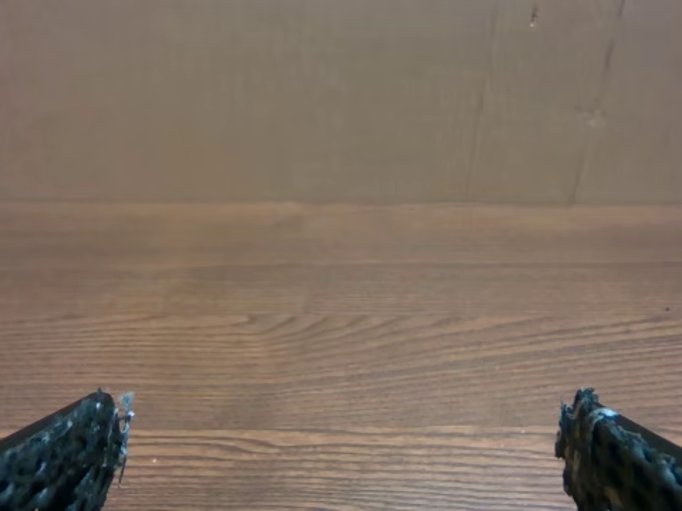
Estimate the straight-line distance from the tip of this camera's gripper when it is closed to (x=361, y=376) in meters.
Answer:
0.251

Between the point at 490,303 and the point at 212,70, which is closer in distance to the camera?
the point at 490,303

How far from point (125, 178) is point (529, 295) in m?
0.521

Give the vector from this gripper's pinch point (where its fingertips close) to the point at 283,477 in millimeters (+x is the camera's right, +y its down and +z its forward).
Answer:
(-34, 96, 174)

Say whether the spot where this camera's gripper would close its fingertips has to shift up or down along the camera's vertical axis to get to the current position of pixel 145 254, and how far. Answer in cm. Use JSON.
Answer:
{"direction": "up", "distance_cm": 3.5}

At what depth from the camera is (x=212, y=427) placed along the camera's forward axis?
0.984ft

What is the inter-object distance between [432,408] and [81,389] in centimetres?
24.7

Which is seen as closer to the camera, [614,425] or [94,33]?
[614,425]

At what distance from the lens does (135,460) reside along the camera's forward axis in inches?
10.95

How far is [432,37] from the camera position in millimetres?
531

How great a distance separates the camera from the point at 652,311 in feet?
1.341

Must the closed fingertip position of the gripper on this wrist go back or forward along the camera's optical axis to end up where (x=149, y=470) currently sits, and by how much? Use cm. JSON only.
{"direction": "forward", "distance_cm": 17.7}

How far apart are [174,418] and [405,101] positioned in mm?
437

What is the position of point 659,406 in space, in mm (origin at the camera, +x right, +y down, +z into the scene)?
(221, 105, 313)

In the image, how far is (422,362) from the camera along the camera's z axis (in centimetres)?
35.3

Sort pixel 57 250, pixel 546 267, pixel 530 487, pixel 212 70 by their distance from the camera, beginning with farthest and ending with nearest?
pixel 212 70 → pixel 57 250 → pixel 546 267 → pixel 530 487

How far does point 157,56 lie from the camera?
1.791 feet

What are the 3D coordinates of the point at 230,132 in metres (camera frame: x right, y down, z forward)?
(-0.139, -0.156, 0.587)

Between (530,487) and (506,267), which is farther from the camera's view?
(506,267)

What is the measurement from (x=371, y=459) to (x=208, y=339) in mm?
169

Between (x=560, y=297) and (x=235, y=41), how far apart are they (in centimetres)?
45.1

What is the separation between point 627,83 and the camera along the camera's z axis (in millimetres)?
551

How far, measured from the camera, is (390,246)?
517 mm

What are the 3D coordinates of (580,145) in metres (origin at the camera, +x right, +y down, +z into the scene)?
(0.310, -0.142, 0.589)

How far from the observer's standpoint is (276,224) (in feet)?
1.855

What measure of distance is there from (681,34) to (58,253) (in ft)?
2.448

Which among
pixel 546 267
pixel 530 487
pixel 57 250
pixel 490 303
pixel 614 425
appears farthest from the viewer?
pixel 57 250
